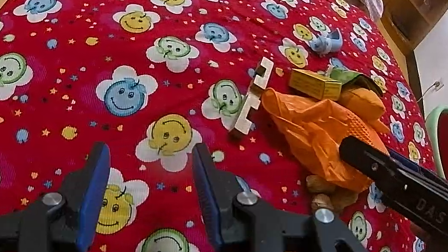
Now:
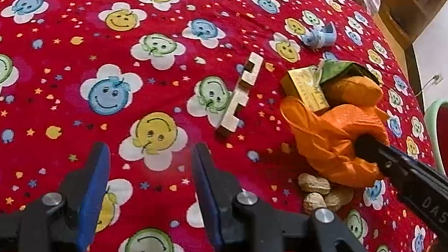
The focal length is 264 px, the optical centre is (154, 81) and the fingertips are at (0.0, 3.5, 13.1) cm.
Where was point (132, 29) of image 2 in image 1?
[147, 31]
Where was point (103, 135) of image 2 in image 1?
[119, 136]
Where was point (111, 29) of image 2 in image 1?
[125, 30]
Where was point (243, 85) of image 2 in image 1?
[255, 89]
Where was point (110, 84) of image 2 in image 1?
[125, 85]
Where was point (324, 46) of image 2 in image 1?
[330, 52]
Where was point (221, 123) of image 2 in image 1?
[235, 126]
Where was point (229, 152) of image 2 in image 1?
[242, 155]
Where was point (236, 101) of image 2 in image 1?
[248, 105]
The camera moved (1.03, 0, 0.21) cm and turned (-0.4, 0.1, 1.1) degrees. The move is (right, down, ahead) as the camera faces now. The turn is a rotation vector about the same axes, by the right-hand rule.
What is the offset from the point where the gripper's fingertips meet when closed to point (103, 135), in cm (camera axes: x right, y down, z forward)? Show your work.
Match in image 1: (119, 136)
Lens distortion: small
With the camera's turn undone = (119, 136) rotated by (0.4, -0.1, -1.1) degrees = (120, 135)
Parallax in x = 120 - 103 = 17 px
Pixels from centre = 120 - 154 = -34 px
Depth = (focal length × move right - pixels from centre × move ahead) / parallax = (264 × 1.03 - (-34) × 0.21) / 17 = (271.92 - (-7.14)) / 17 = 279.06 / 17 = 16.4 cm
Right of the camera = (x - centre x) × depth / focal length = (103 - 154) × 16.4 / 264 = -3.2 cm
Down from the camera = (y - centre y) × depth / focal length = (135 - 81) × 16.4 / 264 = 3.4 cm
Offset = (right, down, depth) - fingertips = (-3.2, 3.4, 16.4) - (0.0, 3.5, 13.1) = (-3.2, -0.1, 3.3) cm
Between the fingers? no
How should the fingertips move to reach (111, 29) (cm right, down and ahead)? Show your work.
Match in image 1: (125, 30)
Lens distortion: small
With the camera's turn undone = (125, 30) rotated by (0.4, -0.1, -1.1) degrees = (124, 29)
Parallax in x = 124 - 111 = 13 px
Pixels from centre = 124 - 154 = -30 px
Depth = (focal length × move right - pixels from centre × move ahead) / parallax = (264 × 1.03 - (-30) × 0.21) / 13 = (271.92 - (-6.3)) / 13 = 278.22 / 13 = 21.4 cm
Right of the camera ≈ -3.5 cm
Down from the camera ≈ -4.4 cm
Offset = (right, down, depth) - fingertips = (-3.5, -4.4, 21.4) - (0.0, 3.5, 13.1) = (-3.5, -7.9, 8.3) cm
Between the fingers? no
